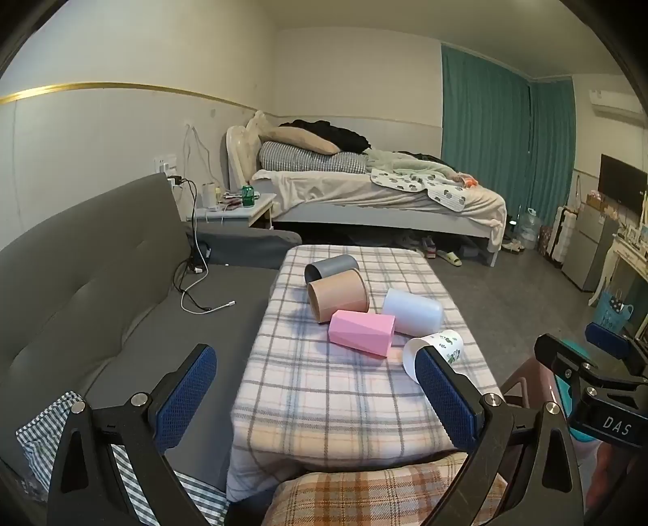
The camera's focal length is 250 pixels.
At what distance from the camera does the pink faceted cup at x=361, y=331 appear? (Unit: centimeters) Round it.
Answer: Roughly 36 centimeters from the viewpoint.
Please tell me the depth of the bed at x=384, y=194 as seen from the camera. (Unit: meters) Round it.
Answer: Around 1.61 meters.
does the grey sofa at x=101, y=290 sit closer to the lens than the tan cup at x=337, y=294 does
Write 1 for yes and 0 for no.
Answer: 0
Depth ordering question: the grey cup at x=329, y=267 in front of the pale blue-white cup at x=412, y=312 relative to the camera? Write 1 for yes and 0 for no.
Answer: 0
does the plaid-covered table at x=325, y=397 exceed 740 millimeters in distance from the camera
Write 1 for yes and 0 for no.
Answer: 0
